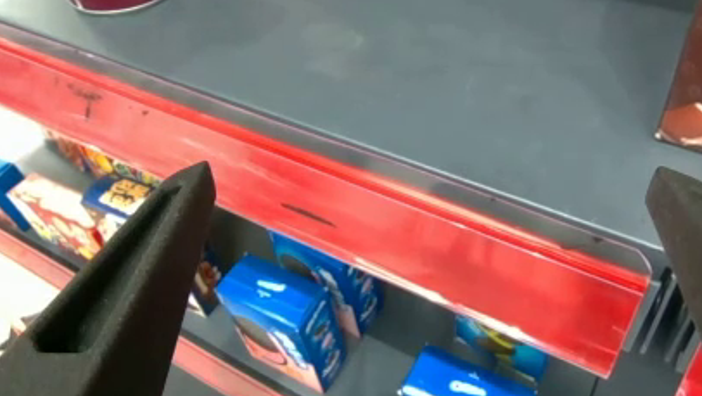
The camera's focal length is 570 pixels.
What's the depth to the spot at pixel x=621, y=282 in cm? A rough figure will do.
=> 17
Which of the spot at pixel x=547, y=225 and the red shelf rail at x=51, y=87 is at the front, depth-wise?
=> spot at pixel x=547, y=225
Which one is more in the foreground, the spot at pixel x=552, y=206 or the spot at pixel x=701, y=261?
=> spot at pixel x=701, y=261
Quick one: the spot at pixel x=313, y=30 or the spot at pixel x=540, y=82, which is farther out from the camera?
=> spot at pixel x=313, y=30
